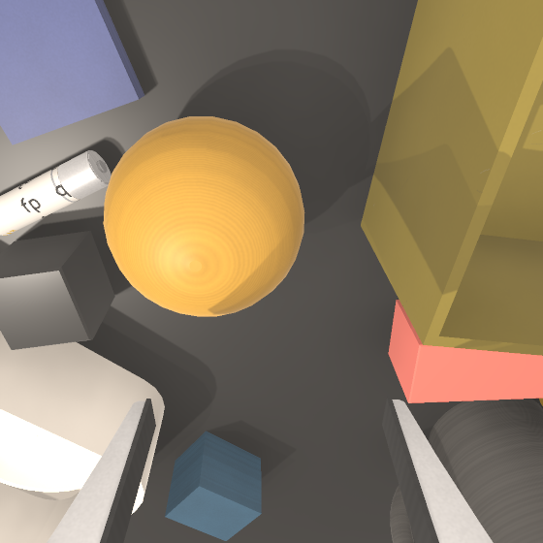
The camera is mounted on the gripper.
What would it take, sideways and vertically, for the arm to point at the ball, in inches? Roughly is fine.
Left: 1 in / up: 2 in

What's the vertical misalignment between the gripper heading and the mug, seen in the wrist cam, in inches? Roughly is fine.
Down: 4 in

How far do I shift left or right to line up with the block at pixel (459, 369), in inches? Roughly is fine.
Right: 3 in

